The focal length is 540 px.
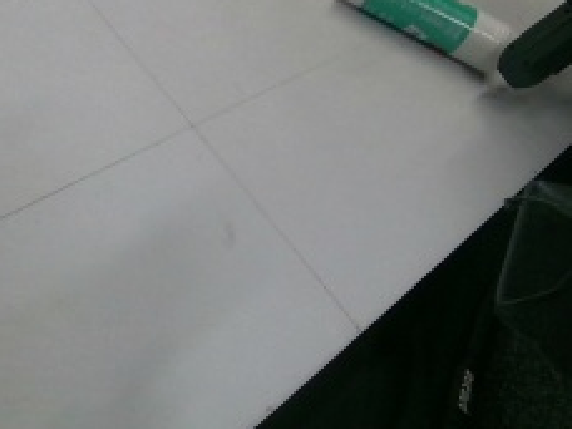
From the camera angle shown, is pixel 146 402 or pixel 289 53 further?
pixel 289 53

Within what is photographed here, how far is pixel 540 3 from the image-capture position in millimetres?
397

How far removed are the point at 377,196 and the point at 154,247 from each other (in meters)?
0.107

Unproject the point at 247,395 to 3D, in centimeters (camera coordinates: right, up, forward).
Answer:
(-1.3, -6.1, 17.9)

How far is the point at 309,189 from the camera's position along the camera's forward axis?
236 mm

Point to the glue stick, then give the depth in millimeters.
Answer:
(425, 13), 301 millimeters

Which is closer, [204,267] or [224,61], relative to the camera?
[204,267]

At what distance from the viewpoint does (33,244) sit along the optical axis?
0.567 ft

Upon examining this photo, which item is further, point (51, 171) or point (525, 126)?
point (525, 126)

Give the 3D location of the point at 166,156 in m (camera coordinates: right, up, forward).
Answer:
(-0.048, 0.023, 0.214)

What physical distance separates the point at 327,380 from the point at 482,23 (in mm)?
210

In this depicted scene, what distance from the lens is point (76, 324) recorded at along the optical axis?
0.166 meters

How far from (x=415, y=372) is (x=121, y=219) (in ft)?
0.476

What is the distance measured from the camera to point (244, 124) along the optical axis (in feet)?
0.785

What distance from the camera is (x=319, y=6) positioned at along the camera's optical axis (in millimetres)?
302

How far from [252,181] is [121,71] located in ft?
0.238

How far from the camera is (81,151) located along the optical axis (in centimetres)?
19.8

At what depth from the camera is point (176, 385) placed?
0.171 metres
